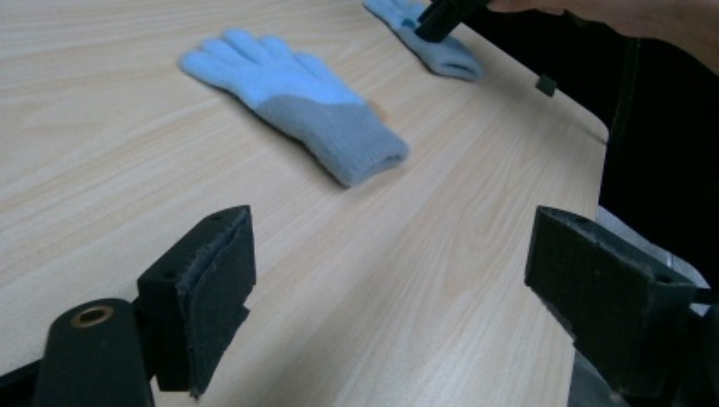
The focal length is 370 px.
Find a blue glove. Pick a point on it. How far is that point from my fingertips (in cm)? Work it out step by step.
Where the fingertips would meet: pixel (393, 224), depth ≈ 11.2 cm
Blue glove: pixel (284, 82), depth ≈ 21.0 cm
Ahead = object depth − fingertip depth = 21.0 − 11.2 = 9.8 cm
Right of the fingertips ≈ -5.3 cm
Down from the fingertips ≈ -7.6 cm
Straight-line distance = √(ahead² + right² + down²) = √(9.8² + (-5.3)² + (-7.6)²) = 13.5 cm
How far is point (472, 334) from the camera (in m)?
0.162
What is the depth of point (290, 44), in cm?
26.0
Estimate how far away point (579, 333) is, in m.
0.077
